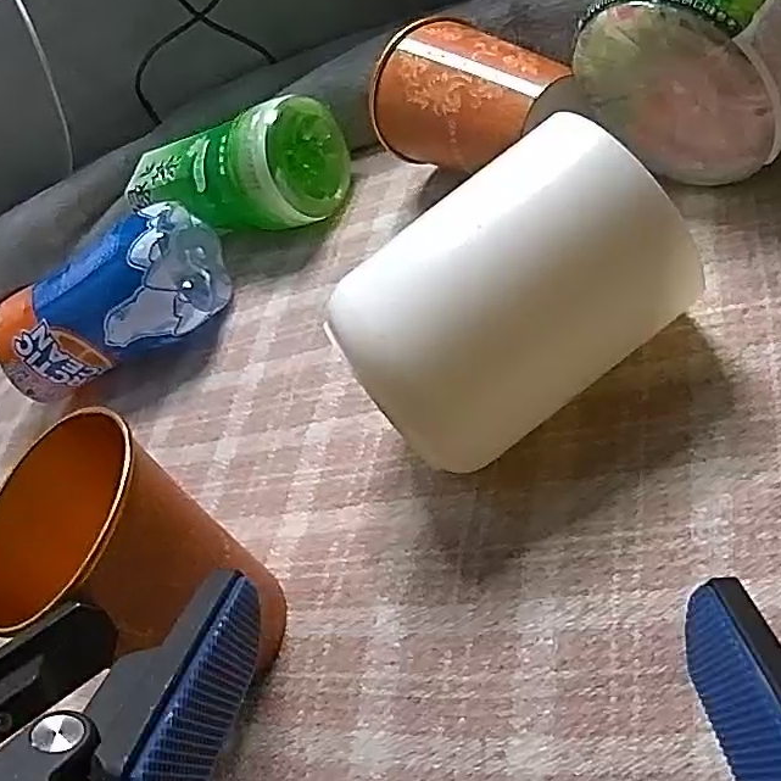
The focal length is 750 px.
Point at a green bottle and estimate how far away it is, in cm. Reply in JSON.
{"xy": [275, 163], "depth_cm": 32.6}
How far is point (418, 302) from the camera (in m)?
0.19
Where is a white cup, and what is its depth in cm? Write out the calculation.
Position in the image: (559, 257)
Edge pixels: (375, 401), (656, 183)
Apparent size = sqrt((656 - 375)**2 + (401 - 183)**2) = 356 px
Actual size ~ 9.4 cm
Distance from the camera = focal length * actual size / apparent size = 750 * 9.4 / 356 = 19.8 cm
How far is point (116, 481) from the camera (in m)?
0.21
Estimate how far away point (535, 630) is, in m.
0.19
